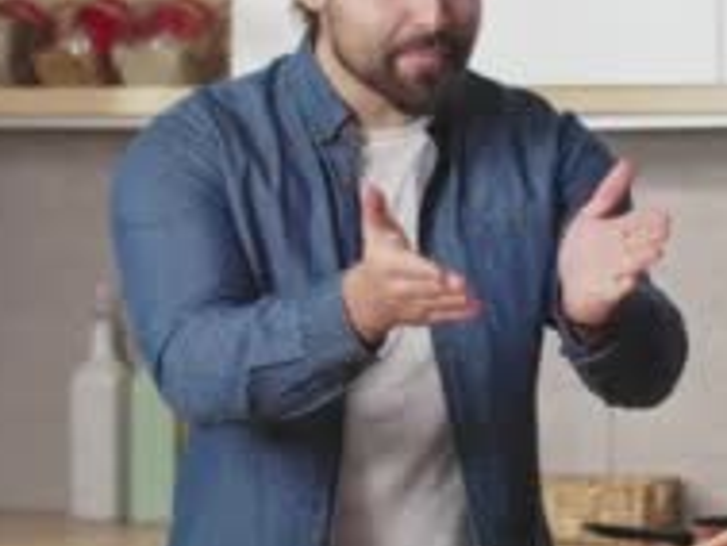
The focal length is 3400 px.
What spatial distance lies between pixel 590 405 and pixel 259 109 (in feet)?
4.70

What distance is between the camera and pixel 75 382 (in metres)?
4.90

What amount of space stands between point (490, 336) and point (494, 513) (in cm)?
18

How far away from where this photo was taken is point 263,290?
11.3 ft

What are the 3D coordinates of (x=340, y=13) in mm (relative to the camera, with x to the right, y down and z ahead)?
(-23, -260, 3408)

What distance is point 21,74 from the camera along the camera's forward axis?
16.1ft

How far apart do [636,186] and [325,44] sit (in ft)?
4.45

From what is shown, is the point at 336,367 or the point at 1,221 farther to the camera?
the point at 1,221

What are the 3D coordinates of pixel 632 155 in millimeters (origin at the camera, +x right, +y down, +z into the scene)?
(381, -166, 4808)

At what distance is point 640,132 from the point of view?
4.79 m

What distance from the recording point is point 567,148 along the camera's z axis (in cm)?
356

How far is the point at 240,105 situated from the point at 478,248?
28 centimetres

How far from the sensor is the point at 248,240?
11.3 feet

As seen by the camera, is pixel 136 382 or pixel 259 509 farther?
pixel 136 382

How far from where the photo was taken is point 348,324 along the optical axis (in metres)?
2.99

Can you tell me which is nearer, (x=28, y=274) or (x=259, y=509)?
(x=259, y=509)

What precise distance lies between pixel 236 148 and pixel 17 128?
1726 mm

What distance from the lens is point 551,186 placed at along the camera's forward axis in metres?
3.53

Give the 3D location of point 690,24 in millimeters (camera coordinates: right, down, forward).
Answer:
(419, -318, 4353)

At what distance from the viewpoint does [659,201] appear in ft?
15.8

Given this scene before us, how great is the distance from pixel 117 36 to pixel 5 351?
61 cm
